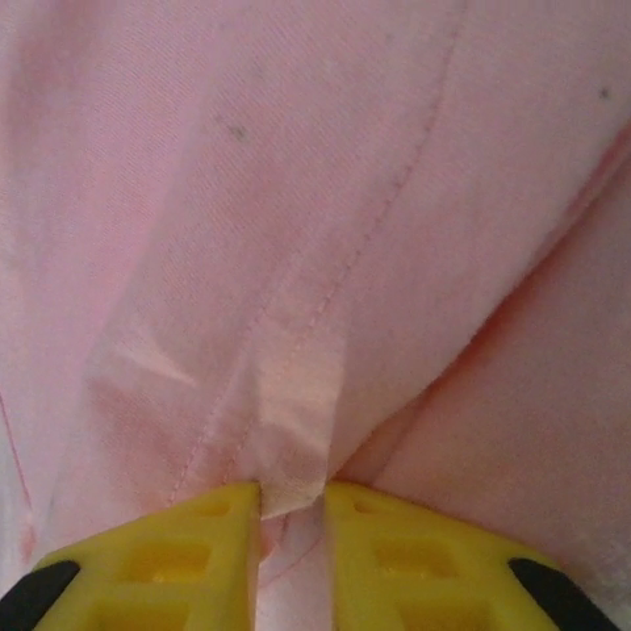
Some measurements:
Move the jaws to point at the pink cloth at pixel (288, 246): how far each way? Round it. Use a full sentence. Aligning the claw with the pink cloth at pixel (288, 246) in the tool frame takes 0 centimetres to the left and 5 centimetres up.
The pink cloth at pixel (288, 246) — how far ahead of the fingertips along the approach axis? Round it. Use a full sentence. The along-axis distance from the fingertips to the pink cloth at pixel (288, 246) works out to 1 centimetre.
